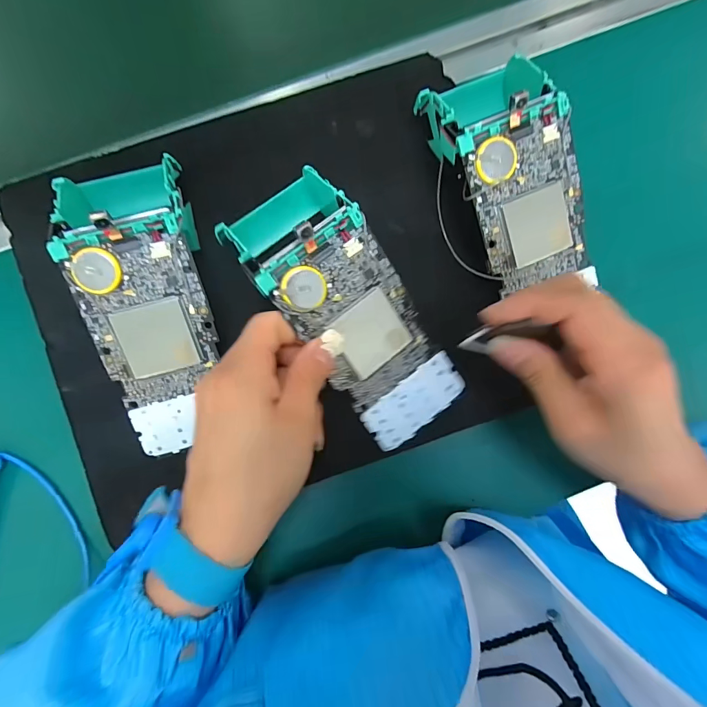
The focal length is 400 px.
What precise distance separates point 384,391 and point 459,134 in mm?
151

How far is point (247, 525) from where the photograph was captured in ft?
0.595

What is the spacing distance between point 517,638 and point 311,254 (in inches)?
7.95

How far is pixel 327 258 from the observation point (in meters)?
0.218

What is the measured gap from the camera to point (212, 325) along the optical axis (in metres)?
0.236

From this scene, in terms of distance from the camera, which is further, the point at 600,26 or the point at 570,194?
the point at 600,26

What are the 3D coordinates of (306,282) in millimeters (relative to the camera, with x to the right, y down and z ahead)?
(-26, -38, 214)

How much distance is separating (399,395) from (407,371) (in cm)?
1.6

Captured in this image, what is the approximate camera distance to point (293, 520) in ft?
0.984

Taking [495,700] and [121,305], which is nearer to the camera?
[495,700]

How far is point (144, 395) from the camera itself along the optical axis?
0.791 ft

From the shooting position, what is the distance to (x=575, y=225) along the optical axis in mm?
245

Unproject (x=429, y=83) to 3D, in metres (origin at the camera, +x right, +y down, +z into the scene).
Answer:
(0.050, -0.178, 0.263)

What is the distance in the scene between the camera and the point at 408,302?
0.788 ft

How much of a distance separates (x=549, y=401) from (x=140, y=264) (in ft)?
0.751

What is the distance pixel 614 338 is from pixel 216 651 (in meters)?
0.237

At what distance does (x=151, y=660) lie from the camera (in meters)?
0.168

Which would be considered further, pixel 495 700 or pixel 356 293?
pixel 356 293

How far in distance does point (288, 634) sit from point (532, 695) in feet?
0.336

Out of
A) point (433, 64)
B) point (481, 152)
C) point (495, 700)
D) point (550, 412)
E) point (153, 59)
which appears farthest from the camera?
point (153, 59)

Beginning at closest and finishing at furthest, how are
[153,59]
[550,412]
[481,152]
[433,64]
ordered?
[550,412] < [481,152] < [433,64] < [153,59]

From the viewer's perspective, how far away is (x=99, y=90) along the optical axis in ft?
3.416

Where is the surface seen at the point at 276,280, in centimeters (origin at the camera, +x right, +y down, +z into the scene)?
(-4.1, -3.9, 21.2)
